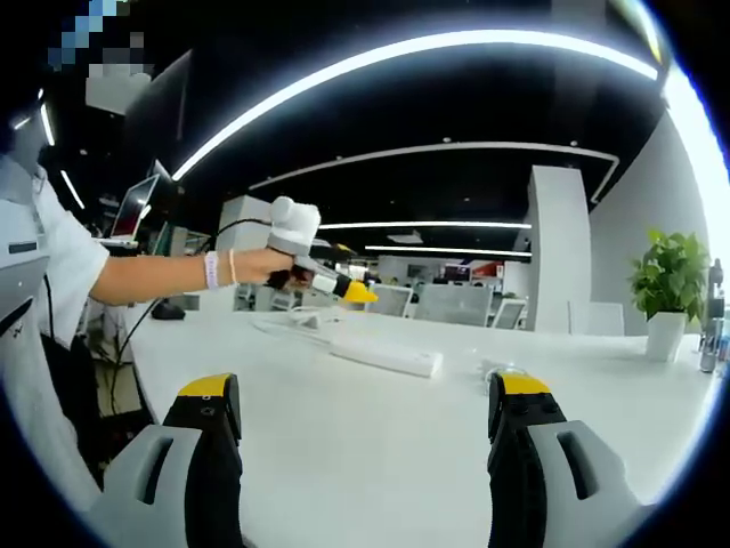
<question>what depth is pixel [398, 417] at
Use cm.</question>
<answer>23.3cm</answer>
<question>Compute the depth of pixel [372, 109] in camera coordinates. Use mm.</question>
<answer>2312mm</answer>
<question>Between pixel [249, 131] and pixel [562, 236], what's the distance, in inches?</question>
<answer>176.6in</answer>
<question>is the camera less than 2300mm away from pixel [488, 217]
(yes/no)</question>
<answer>No</answer>
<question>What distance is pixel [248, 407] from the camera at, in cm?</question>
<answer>20.3cm</answer>
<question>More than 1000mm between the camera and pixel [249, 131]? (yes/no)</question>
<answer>Yes</answer>
